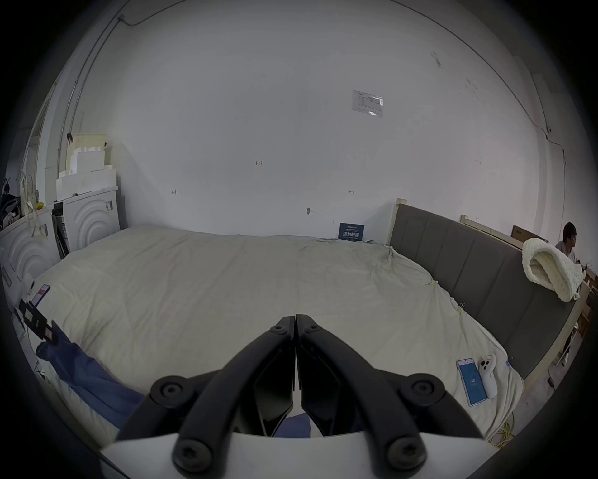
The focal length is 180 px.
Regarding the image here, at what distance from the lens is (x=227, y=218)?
3.655 ft

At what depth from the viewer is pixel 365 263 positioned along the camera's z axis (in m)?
0.799

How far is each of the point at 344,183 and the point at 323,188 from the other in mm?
143

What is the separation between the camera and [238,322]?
16.44 inches

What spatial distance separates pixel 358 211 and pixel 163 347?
3.911 feet

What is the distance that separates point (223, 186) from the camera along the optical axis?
1.045 meters

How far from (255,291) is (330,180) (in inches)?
32.16

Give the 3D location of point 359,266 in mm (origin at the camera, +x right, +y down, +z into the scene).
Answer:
(273, 118, 768)

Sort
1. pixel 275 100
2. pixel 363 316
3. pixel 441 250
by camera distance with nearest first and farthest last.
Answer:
1. pixel 363 316
2. pixel 441 250
3. pixel 275 100

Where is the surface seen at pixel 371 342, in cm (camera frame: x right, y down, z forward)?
(18.5, 26.1, 37.9)

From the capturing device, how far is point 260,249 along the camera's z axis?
2.916 feet

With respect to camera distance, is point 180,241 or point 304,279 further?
point 180,241

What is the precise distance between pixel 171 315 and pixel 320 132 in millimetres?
1152

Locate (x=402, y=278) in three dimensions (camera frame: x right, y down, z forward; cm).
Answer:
(44.0, 16.3, 66.4)

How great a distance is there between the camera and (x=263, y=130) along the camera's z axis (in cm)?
94.1

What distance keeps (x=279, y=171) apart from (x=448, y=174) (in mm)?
1326

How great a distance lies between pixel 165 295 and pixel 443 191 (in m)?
1.798

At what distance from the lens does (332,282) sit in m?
0.636

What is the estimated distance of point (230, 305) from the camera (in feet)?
1.552

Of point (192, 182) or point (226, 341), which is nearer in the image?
point (226, 341)

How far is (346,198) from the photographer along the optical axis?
3.609ft

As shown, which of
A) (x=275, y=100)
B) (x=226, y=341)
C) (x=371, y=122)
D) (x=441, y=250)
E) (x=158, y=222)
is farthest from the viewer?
(x=158, y=222)

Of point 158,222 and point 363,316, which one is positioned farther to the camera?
point 158,222
